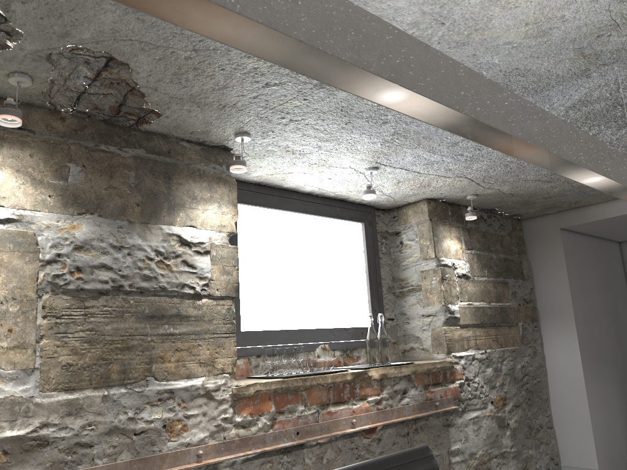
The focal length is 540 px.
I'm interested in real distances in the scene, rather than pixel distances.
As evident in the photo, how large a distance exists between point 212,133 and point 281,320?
1.22 metres

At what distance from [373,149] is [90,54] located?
1.40 metres

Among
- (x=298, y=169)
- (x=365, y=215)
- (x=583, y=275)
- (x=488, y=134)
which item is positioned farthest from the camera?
(x=583, y=275)

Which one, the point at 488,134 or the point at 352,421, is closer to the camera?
the point at 488,134

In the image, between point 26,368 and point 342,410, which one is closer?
point 26,368

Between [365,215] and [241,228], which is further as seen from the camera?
[365,215]

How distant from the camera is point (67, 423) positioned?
1.87 m

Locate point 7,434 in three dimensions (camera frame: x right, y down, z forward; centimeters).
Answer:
(-98, 64, 174)

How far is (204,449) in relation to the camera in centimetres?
217

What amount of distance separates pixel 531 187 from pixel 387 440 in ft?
6.23

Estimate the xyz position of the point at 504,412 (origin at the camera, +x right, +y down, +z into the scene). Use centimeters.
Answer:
(133, 124, 379)

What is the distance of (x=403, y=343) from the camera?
3737 millimetres

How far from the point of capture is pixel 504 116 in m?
1.17

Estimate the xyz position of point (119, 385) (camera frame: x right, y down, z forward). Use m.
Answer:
(-0.72, 0.56, 2.02)

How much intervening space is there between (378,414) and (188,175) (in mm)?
1591

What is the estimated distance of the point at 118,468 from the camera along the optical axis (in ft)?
6.33

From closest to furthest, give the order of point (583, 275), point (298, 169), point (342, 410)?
point (342, 410), point (298, 169), point (583, 275)

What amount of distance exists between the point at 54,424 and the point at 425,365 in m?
2.11

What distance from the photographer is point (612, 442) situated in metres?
4.28

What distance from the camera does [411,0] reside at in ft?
5.06

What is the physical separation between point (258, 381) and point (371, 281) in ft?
4.65

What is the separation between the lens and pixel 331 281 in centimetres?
344

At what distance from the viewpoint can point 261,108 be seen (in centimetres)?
217
